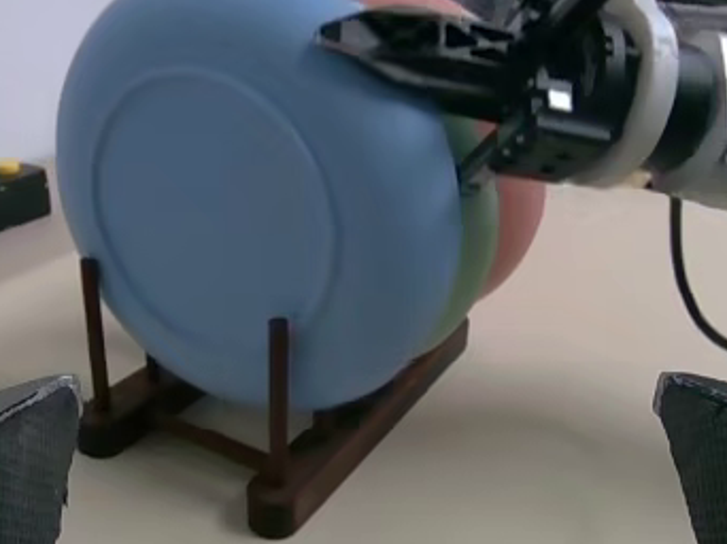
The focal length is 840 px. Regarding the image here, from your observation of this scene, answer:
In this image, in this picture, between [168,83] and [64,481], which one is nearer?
[64,481]

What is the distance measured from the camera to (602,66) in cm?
29.9

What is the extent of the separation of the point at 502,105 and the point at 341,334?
0.104 metres

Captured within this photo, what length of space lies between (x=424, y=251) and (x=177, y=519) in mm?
158

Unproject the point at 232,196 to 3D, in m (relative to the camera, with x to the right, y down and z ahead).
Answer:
(-0.051, -0.029, 0.323)

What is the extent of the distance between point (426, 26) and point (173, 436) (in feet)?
0.757

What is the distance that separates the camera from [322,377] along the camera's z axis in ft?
1.112

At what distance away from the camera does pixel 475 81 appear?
12.03 inches

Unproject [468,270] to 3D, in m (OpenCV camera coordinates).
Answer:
(0.041, 0.000, 0.341)

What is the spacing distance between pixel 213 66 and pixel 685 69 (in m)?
0.171

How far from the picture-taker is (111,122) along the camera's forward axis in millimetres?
338

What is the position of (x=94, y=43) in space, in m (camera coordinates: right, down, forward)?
(-0.109, -0.092, 0.336)

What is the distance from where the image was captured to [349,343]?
328 mm

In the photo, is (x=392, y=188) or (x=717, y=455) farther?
(x=392, y=188)

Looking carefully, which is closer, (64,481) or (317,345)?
(64,481)

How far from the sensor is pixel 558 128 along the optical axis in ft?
0.975

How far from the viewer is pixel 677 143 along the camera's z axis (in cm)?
32.2

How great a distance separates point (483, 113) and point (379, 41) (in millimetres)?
48

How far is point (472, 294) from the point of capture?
355 mm

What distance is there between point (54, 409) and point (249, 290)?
245mm

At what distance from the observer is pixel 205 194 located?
329 mm
